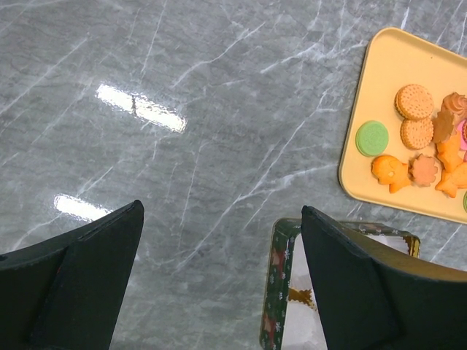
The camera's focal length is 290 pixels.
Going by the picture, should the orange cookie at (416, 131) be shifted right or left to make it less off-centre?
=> left
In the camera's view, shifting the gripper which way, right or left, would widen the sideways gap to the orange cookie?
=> left
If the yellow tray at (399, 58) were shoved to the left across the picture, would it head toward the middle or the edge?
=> the middle
